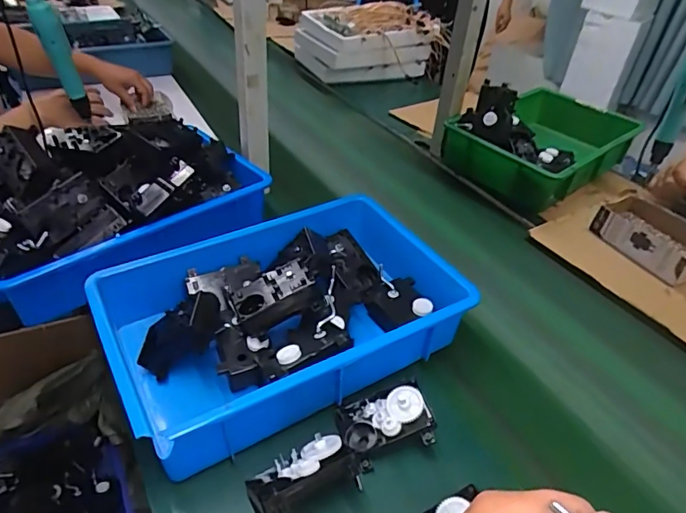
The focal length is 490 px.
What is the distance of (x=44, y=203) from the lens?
2.118 ft

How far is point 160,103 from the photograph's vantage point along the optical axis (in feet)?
3.83

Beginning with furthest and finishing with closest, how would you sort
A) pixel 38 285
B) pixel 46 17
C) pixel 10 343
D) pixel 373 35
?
pixel 373 35 > pixel 10 343 > pixel 46 17 > pixel 38 285

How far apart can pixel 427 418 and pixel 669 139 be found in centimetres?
71.0

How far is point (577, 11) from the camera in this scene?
2.16 metres

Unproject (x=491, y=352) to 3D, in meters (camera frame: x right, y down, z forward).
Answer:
(0.207, 0.133, 0.675)

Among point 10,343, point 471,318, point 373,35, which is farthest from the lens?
point 373,35

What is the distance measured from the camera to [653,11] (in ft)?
6.90

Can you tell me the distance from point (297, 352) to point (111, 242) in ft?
1.02

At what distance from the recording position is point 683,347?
0.68 meters

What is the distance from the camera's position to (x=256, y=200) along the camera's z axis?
0.82 metres

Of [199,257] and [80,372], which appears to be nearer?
[199,257]

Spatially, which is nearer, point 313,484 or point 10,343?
point 313,484

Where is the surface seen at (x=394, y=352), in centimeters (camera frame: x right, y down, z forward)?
(6.0, 11.0, 55.9)

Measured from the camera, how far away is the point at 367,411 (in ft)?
1.82

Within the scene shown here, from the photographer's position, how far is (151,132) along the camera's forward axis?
73.3 cm

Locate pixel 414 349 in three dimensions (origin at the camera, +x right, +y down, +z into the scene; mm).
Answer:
(86, 112, 585)

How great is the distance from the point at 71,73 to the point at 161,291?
515mm

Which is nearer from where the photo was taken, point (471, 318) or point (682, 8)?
point (471, 318)

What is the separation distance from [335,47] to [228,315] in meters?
0.94

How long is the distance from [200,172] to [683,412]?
0.74 meters

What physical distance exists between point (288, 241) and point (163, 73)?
0.95m

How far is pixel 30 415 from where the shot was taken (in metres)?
1.04
